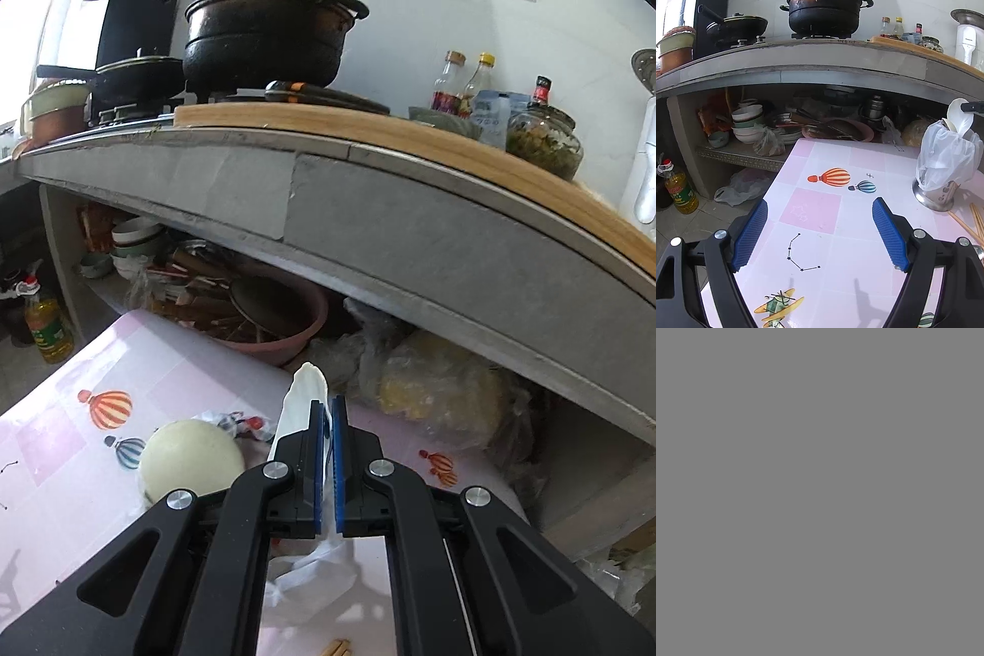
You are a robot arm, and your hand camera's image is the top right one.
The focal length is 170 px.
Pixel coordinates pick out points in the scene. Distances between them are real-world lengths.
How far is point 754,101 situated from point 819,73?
0.732 m

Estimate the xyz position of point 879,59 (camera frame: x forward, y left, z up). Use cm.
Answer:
(31.0, -13.2, 23.3)

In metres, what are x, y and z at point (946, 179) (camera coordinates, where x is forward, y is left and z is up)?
(0.247, -0.231, -0.031)

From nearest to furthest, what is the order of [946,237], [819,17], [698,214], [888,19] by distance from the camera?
[946,237] < [819,17] < [888,19] < [698,214]

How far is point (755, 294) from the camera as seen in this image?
0.165 m

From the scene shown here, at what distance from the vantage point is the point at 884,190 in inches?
13.85

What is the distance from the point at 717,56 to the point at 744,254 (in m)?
0.542

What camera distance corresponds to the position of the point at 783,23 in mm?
711

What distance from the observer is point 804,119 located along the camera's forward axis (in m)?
0.663

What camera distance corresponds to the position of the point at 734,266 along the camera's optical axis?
59 millimetres

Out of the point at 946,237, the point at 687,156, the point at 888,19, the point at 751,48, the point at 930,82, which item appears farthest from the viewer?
the point at 687,156

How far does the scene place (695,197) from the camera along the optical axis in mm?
835

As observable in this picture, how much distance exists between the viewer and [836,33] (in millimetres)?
491

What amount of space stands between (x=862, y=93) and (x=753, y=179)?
0.779 m

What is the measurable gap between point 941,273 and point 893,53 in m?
0.445

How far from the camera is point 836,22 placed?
418 mm

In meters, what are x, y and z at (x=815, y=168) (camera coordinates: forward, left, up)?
(0.405, 0.011, -0.011)

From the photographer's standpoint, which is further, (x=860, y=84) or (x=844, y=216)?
(x=860, y=84)

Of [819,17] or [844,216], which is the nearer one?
[844,216]

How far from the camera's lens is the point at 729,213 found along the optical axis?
2.712 ft

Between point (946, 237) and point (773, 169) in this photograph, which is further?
point (773, 169)

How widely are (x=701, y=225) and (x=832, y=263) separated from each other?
87.2 centimetres

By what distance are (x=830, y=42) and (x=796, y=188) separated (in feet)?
1.100
